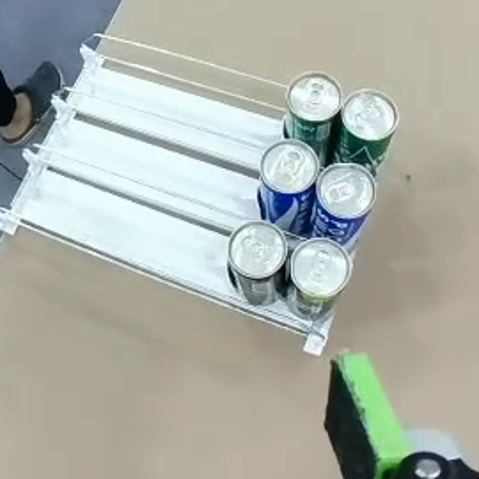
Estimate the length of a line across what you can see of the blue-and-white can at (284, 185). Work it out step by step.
Physical size: about 4.6 cm
Edges: (261, 181), (314, 190)
Apparent size = sqrt((314 - 261)^2 + (190 - 181)^2) = 54 px
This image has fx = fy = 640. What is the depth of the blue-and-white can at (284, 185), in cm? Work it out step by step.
Depth = focal length * physical size / apparent size = 640 * 4.6 / 54 = 54.5 cm
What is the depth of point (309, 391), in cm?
59.6
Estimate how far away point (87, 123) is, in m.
0.75
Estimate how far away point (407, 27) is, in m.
0.74
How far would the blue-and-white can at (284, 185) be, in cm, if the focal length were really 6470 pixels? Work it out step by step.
Depth = focal length * physical size / apparent size = 6470 * 4.6 / 54 = 551.1 cm
